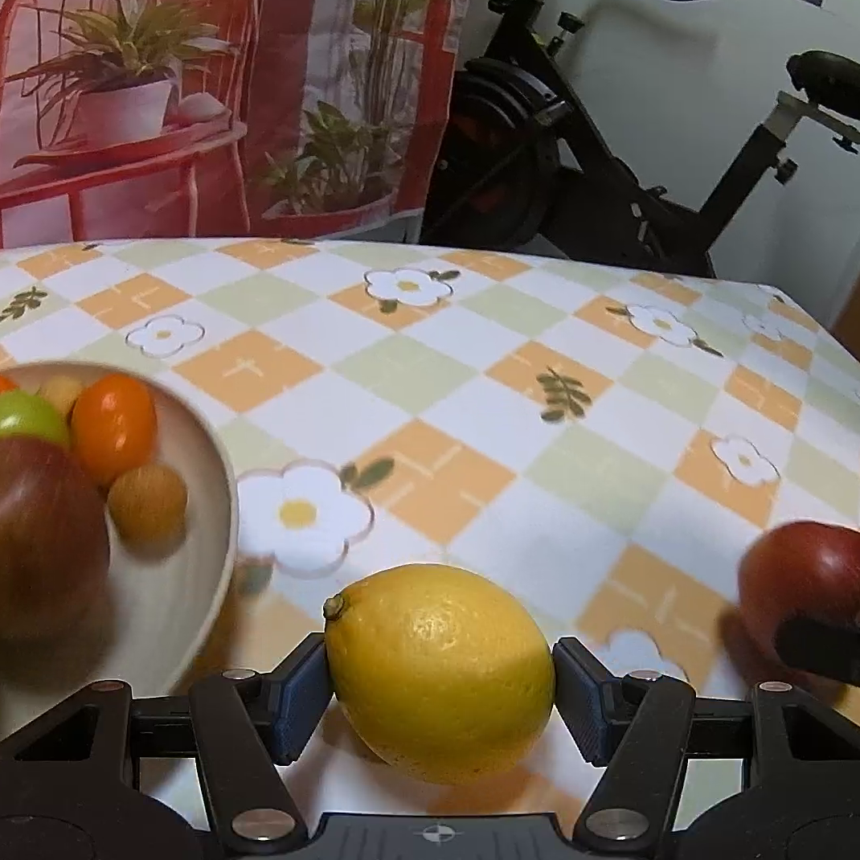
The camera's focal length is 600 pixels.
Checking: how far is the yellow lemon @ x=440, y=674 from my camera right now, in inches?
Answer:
4.9 inches
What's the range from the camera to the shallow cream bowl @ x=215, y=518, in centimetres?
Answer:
19.3 centimetres
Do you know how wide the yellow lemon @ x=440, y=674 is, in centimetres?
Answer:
5.0 centimetres
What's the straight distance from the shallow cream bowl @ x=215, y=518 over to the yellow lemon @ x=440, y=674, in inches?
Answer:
4.2 inches
